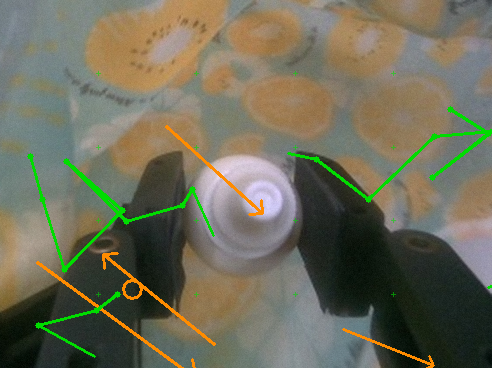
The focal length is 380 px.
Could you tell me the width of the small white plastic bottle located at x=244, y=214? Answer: 2.7 cm
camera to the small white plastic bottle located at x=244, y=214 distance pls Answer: 8.2 cm
